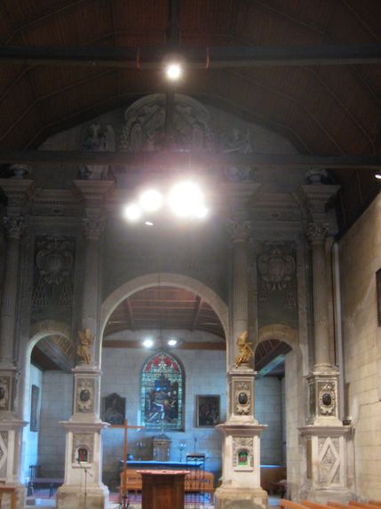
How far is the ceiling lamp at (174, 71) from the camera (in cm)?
932.8
